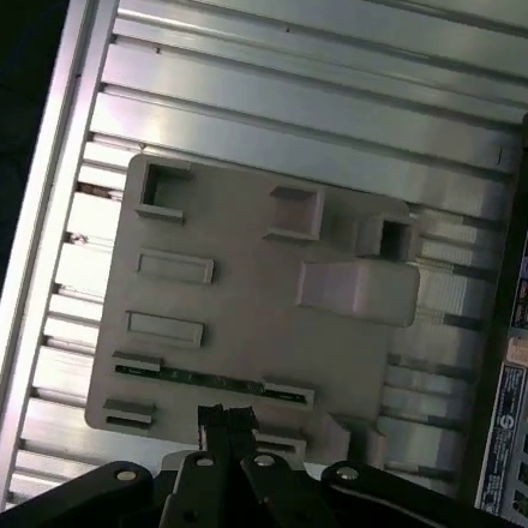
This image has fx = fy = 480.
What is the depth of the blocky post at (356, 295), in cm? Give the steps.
True span ≈ 2.8 cm
Edges: (353, 317), (362, 258)
Apparent span = √((362 - 353)² + (317 - 258)²) = 60 px
Depth = focal length · true span / apparent span = 480 · 2.8 / 60 = 22.4 cm
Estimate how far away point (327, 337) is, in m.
0.357
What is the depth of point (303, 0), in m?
0.373
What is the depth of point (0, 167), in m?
1.181
